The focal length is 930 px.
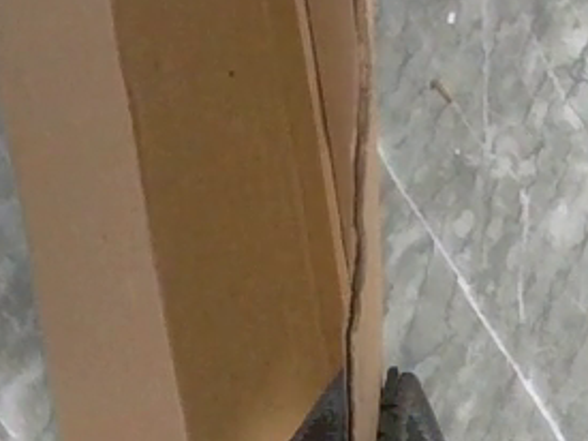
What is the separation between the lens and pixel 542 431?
31.1cm

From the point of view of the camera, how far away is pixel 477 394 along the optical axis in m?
0.308

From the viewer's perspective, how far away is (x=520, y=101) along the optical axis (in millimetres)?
330

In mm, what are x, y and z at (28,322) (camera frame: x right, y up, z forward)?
(-76, -30, 279)

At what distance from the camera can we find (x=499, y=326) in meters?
0.314

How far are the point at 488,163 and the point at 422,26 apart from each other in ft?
0.174

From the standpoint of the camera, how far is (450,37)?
327 mm

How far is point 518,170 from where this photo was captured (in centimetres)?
32.5

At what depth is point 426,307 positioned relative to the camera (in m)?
0.308

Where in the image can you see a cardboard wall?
(159, 125)

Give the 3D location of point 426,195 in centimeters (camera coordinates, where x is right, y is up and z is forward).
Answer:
(4.6, 0.8, 31.5)

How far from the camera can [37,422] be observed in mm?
275

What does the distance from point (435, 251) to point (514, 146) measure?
1.97 inches
